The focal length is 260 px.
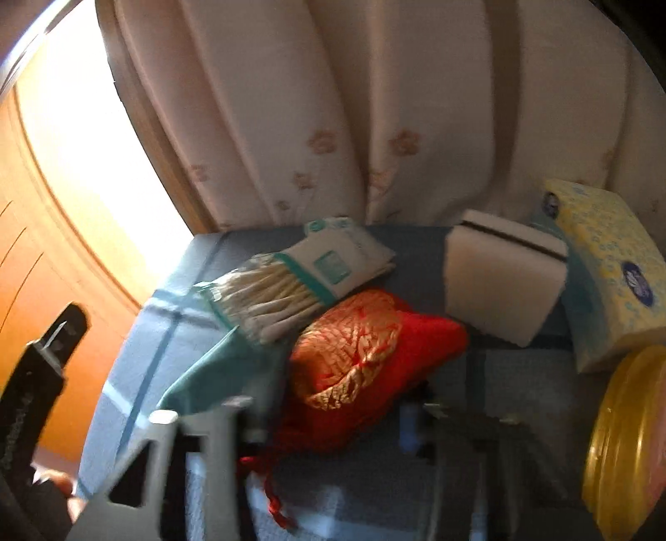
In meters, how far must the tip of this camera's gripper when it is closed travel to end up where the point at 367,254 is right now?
0.056

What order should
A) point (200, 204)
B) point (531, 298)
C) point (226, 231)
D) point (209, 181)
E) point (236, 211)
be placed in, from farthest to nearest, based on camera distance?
1. point (200, 204)
2. point (226, 231)
3. point (236, 211)
4. point (209, 181)
5. point (531, 298)

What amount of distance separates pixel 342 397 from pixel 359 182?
0.457 ft

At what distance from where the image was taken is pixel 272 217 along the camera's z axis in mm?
204

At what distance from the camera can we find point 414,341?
0.292ft

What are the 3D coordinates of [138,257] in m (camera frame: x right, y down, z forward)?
(-0.815, -0.123, 0.821)

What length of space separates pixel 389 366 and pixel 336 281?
0.174ft

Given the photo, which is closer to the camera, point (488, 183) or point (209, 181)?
point (488, 183)

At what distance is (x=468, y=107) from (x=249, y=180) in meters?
0.157

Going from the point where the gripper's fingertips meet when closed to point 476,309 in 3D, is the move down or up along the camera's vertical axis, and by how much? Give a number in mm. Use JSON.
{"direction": "up", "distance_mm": 25}

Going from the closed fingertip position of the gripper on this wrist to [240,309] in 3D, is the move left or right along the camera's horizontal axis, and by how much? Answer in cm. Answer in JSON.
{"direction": "left", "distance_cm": 4.7}

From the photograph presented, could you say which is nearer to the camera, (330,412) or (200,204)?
(330,412)

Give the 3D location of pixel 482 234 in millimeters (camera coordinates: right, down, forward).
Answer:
(60, -22, 91)

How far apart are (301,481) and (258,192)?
19.2cm

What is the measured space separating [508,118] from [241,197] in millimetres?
203

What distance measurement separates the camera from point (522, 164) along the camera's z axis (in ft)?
0.419

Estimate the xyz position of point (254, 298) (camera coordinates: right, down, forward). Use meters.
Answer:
(-0.040, 0.006, 0.121)

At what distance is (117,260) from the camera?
28.26 inches

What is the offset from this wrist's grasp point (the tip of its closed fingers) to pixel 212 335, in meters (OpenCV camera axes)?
(-0.084, -0.004, 0.026)

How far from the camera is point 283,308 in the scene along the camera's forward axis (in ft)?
0.389

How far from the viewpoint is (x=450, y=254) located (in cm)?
10.4

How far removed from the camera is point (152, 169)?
9.07 inches

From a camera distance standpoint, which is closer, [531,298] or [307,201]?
[531,298]

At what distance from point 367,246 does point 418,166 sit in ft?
0.199

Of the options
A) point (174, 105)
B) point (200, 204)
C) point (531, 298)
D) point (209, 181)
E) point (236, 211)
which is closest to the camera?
point (531, 298)

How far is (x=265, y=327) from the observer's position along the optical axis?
11.2 centimetres

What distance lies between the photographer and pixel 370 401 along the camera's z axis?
86 mm
